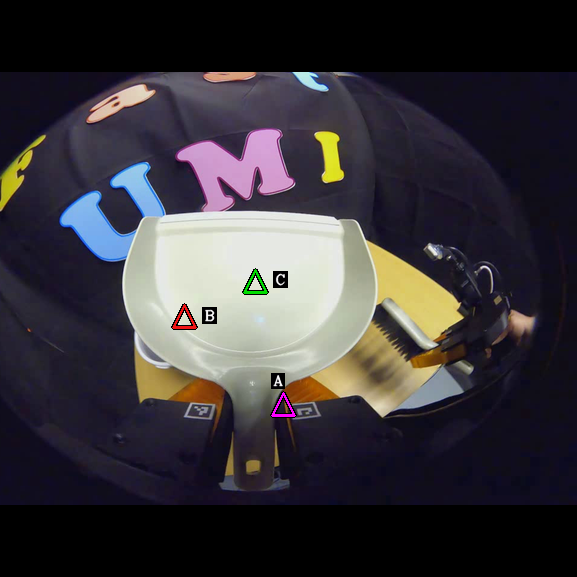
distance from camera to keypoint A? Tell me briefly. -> Around 3.2 inches.
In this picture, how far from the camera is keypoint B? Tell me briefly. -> Estimated at 4.8 inches.
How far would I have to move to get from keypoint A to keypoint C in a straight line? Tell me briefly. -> Best guess: 3.8 inches.
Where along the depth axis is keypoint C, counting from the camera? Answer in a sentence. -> That's 5.5 inches.
